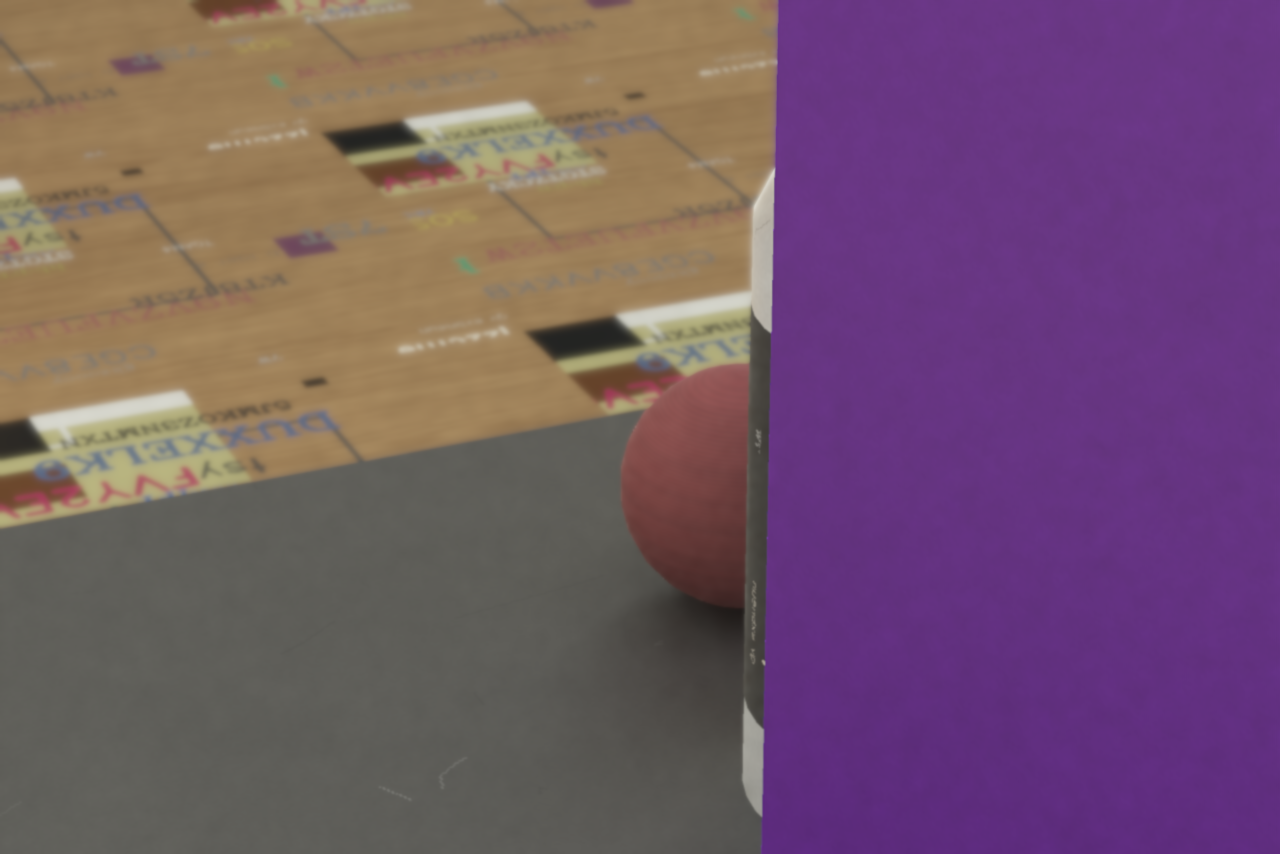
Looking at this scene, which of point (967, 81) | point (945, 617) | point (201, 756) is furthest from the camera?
point (201, 756)

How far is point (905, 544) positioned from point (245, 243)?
217.4 cm

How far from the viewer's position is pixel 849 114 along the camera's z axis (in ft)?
1.357

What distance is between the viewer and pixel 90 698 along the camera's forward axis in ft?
1.906

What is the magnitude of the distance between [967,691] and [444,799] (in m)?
0.141

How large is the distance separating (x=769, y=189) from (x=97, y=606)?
0.154 meters

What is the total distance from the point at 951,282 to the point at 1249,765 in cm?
6.3

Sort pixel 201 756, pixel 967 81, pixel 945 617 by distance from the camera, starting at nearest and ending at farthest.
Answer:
1. pixel 967 81
2. pixel 945 617
3. pixel 201 756

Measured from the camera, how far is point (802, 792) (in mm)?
454

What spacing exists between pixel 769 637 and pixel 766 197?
89 millimetres

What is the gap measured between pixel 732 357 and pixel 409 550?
5.854 feet

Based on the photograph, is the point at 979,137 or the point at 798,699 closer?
the point at 979,137

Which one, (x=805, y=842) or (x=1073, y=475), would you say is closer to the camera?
(x=1073, y=475)

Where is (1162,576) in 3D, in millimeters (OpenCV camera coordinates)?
(58, 16, 409)

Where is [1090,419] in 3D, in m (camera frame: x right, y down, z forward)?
(0.049, -0.001, 0.408)

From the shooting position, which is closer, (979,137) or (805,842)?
(979,137)

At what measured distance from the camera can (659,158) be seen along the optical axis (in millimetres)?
2728

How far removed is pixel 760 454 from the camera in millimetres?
526

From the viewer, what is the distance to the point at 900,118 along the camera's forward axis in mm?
410

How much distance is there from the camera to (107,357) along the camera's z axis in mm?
2405

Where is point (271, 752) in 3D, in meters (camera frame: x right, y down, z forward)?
(-0.056, 0.050, 0.566)

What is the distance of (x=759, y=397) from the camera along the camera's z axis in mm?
524

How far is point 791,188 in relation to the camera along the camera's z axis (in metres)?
0.422
